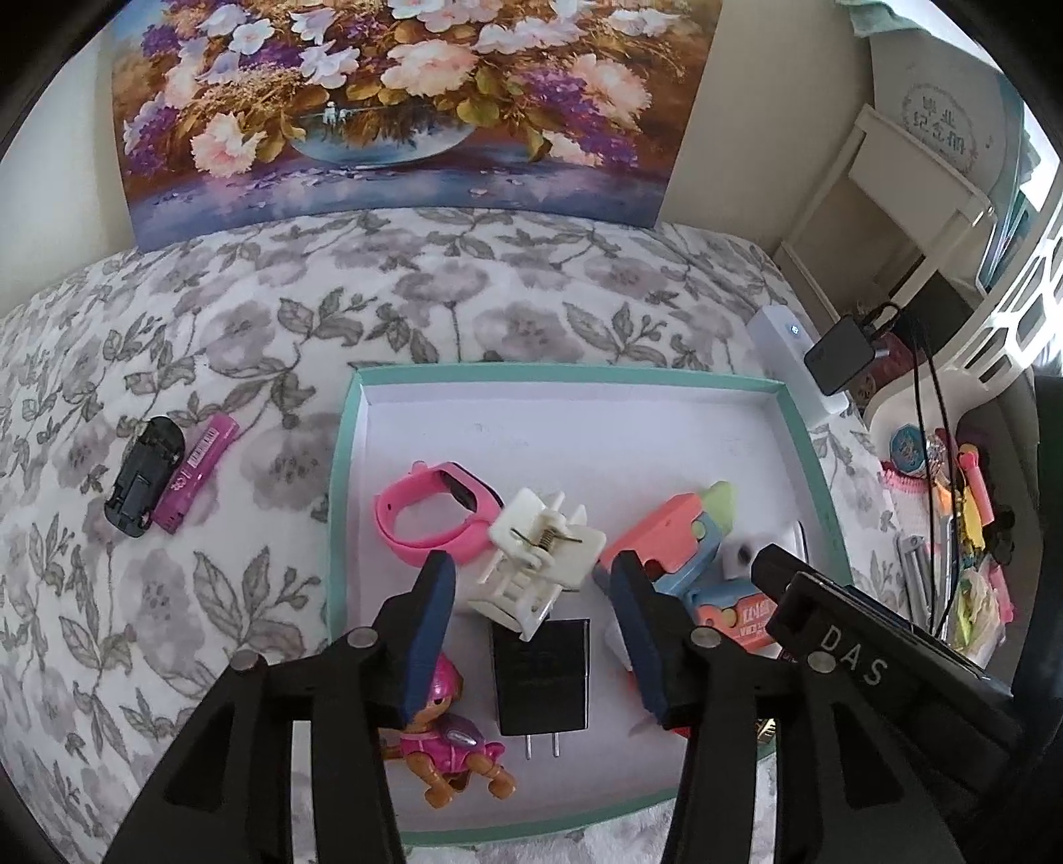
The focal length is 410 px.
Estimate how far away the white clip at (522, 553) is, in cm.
13.3
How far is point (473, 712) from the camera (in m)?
0.162
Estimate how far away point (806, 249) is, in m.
0.452
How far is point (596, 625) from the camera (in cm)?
19.1
